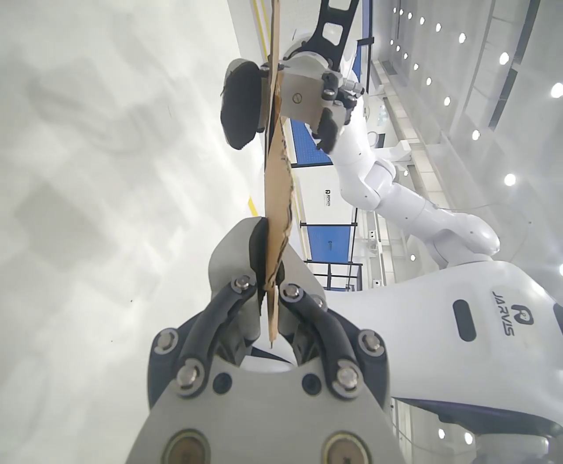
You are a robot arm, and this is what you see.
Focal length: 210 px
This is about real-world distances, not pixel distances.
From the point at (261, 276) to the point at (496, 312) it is 410 millimetres.
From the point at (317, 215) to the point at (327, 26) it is 4044 millimetres.
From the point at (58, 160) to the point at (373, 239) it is 5784 millimetres.
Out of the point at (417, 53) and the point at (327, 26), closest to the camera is the point at (327, 26).
